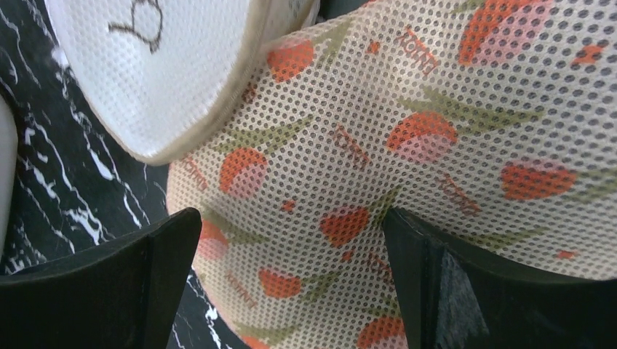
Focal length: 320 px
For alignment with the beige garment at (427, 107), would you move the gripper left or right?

I'd say right.

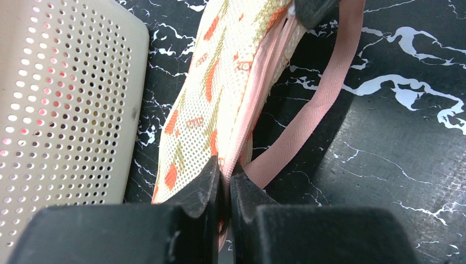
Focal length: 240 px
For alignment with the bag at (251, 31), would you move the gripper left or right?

I'd say right.

